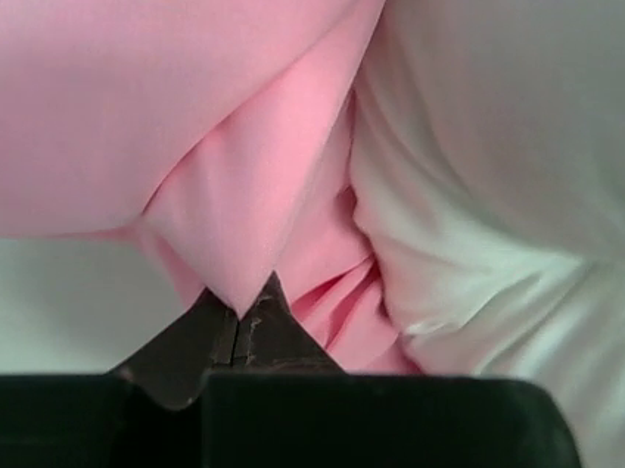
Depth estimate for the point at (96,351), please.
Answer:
29.6 cm
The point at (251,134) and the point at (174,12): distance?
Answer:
3.4 cm
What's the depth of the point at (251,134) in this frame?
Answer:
13.9 cm
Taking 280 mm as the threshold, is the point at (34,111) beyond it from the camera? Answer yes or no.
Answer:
no
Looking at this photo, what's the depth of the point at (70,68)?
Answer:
13.8 cm
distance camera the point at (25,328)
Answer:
27.6 cm
